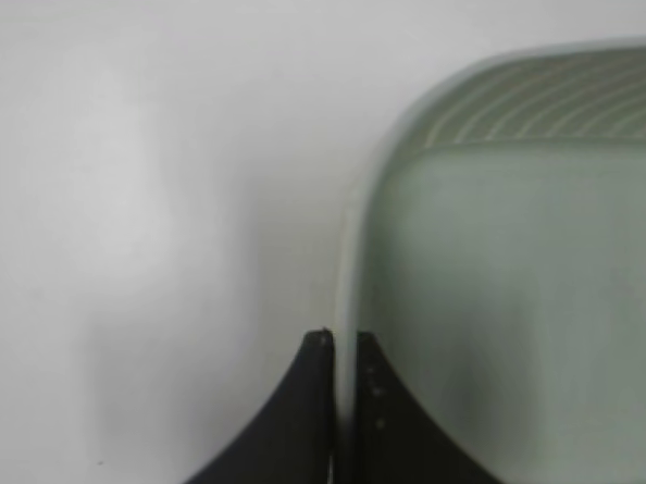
**Question:** Not the pixel distance, the real one: how far is the spot at pixel [640, 199] from the spot at pixel [357, 338]?
(A) 26.7 centimeters
(B) 8.5 centimeters
(C) 12.4 centimeters
(D) 18.2 centimeters
**Answer:** (C) 12.4 centimeters

**Question:** So how far away from us is the spot at pixel [640, 199] in this picture?
(A) 69.7 centimeters
(B) 17.9 centimeters
(C) 9.1 centimeters
(D) 35.4 centimeters
**Answer:** (B) 17.9 centimeters

**Question:** Please tell me the depth of the spot at pixel [585, 177] as seen from the camera.
(A) 9.0 centimeters
(B) 17.7 centimeters
**Answer:** (B) 17.7 centimeters

